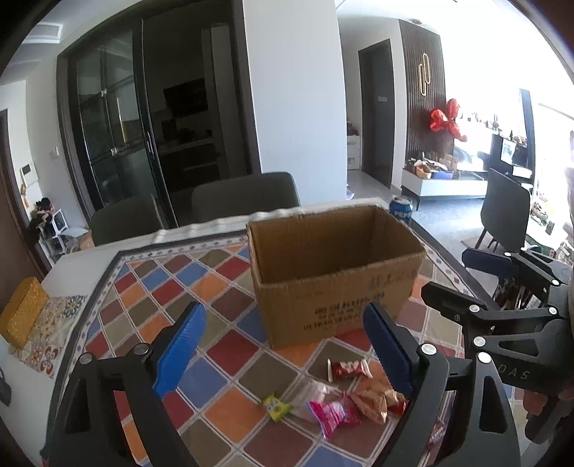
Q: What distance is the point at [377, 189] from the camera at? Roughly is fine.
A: 107 in
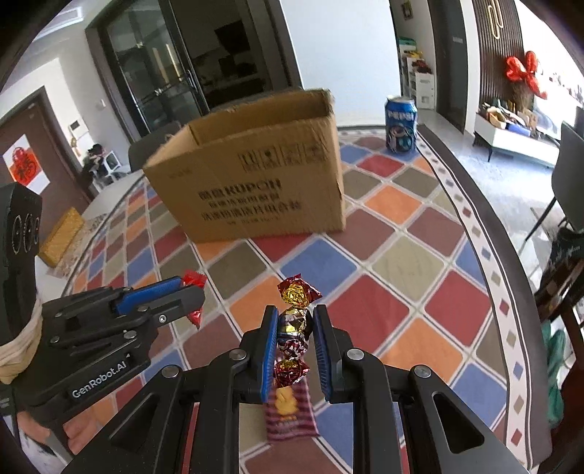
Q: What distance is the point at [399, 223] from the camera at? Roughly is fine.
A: 11 in
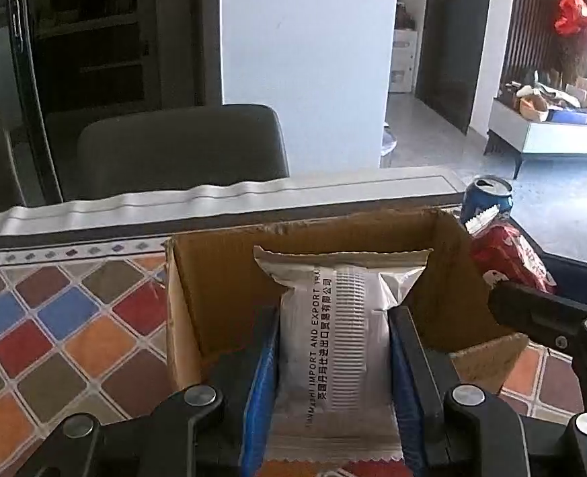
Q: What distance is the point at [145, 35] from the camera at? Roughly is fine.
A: 54 in
